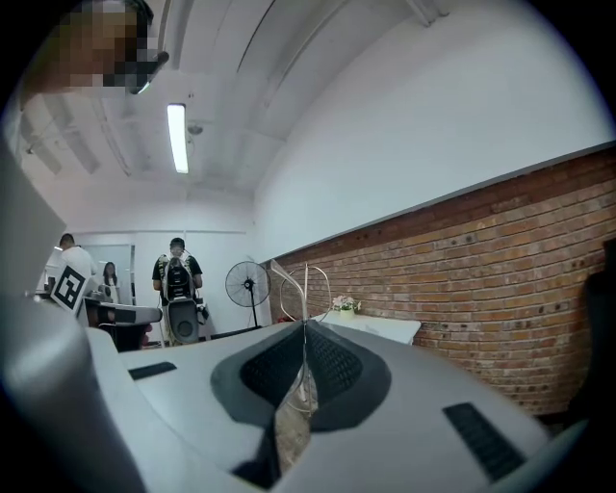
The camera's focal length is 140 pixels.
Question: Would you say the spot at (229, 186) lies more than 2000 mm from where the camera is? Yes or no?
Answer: Yes

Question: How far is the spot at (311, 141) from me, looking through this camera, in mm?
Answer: 1357 mm

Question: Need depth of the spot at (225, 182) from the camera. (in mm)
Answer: 2619 mm

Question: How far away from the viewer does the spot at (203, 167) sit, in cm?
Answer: 206.9 cm

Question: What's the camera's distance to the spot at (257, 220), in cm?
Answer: 282.9 cm

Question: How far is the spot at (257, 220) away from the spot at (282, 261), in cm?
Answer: 114.5 cm

